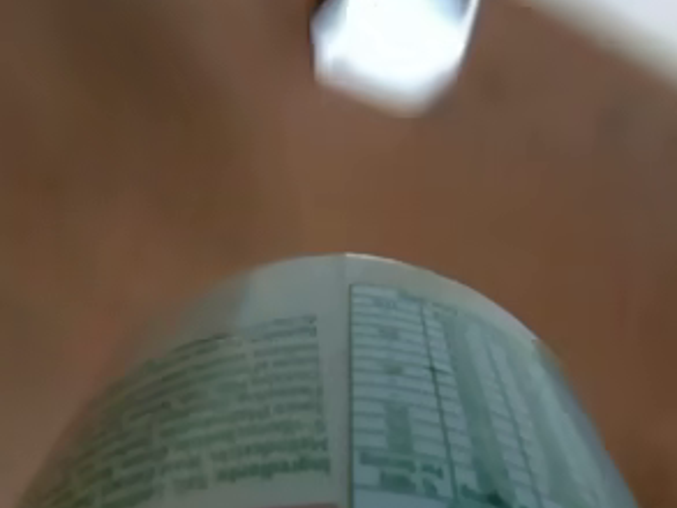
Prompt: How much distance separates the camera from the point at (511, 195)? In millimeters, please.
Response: I'd say 596 mm.

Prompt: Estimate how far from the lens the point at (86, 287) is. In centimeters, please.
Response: Depth: 40.6 cm.

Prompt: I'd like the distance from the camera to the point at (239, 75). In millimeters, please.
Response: Its depth is about 492 mm.

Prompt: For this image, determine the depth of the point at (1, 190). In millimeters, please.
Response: About 396 mm.

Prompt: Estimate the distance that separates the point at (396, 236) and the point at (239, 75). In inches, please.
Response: Close to 5.9 in.

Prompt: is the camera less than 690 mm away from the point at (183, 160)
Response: yes

